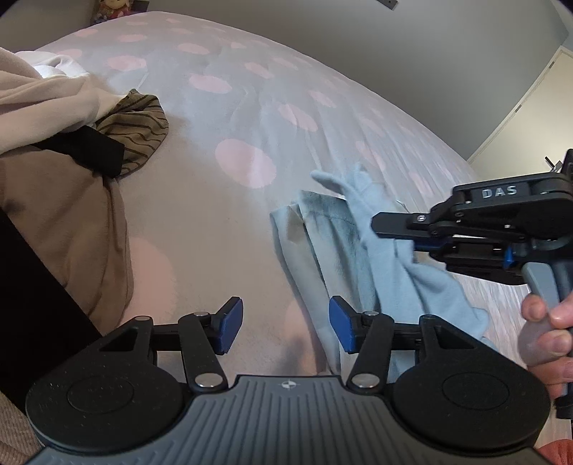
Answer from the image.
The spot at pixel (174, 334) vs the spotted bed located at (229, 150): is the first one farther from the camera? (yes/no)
No
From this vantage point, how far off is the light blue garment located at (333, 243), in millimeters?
246 millimeters
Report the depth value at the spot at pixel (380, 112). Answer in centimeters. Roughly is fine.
76 centimeters
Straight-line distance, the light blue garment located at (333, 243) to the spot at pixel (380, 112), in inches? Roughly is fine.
28 inches
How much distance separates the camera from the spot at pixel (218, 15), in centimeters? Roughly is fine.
123 centimeters
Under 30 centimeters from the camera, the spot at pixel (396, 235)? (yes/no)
Yes
